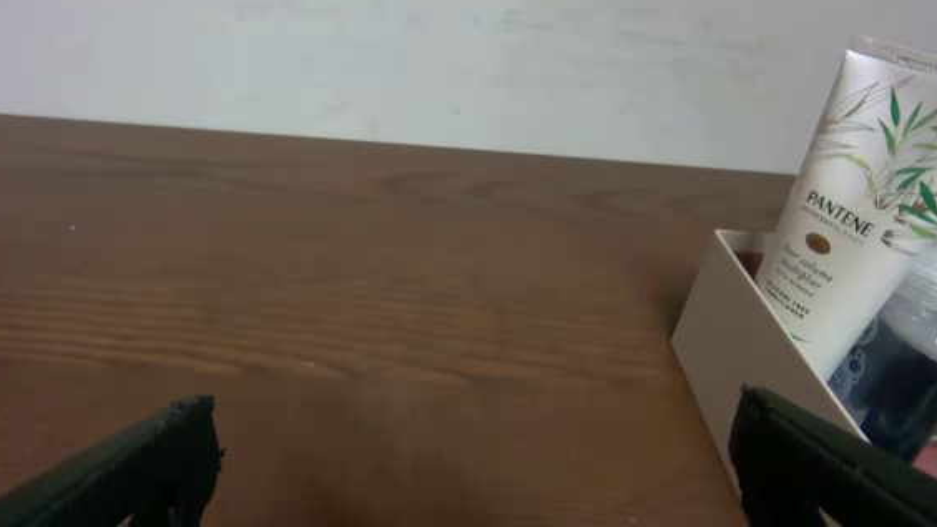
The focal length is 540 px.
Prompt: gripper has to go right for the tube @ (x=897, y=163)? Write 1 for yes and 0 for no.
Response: 1

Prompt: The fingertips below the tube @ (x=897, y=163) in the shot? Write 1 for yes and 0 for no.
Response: 1.

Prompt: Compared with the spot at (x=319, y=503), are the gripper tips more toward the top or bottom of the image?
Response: The gripper tips are closer to the top edge than the spot at (x=319, y=503).

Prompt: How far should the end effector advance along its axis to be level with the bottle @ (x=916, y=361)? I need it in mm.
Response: 121 mm from the fingertips.

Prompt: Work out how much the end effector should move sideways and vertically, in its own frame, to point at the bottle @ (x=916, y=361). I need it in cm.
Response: Move 20.5 cm to the right and 8.8 cm down.

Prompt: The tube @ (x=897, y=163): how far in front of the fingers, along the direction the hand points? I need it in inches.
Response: 5.3 in forward.

